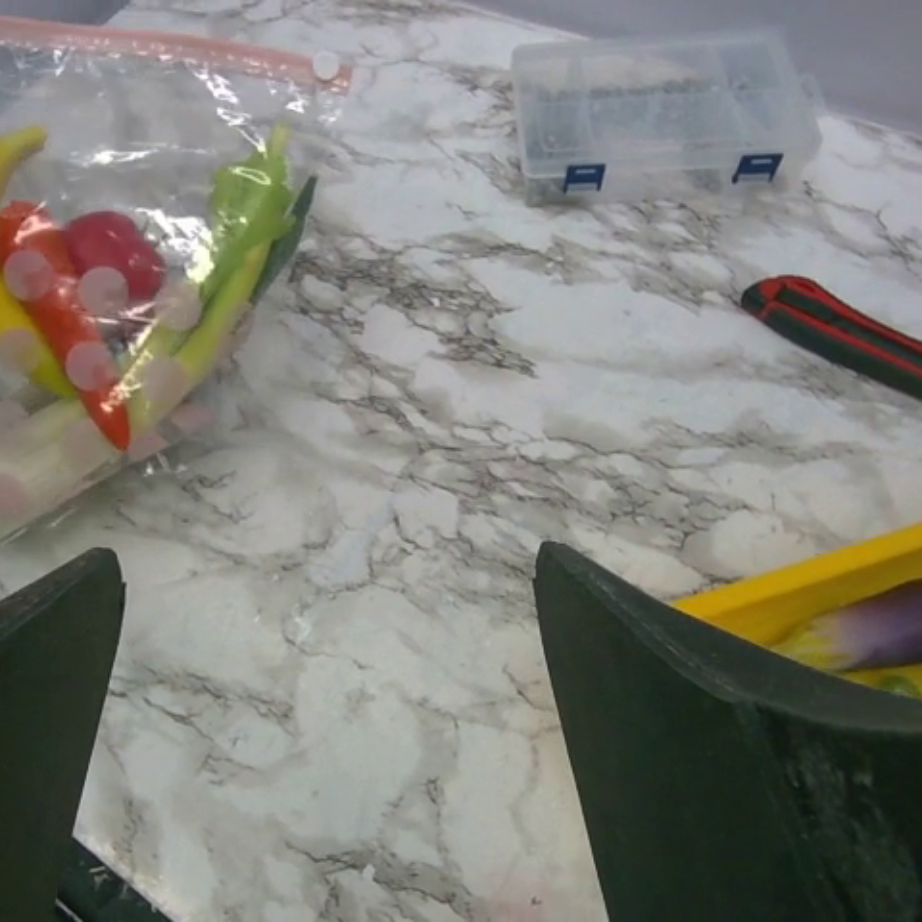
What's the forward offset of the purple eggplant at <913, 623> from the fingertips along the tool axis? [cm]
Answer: 9.3
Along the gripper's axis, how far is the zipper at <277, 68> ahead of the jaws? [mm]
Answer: 379
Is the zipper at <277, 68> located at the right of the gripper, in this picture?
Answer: No
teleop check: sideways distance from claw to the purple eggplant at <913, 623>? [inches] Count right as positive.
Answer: 11.0
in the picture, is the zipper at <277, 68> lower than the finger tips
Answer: No
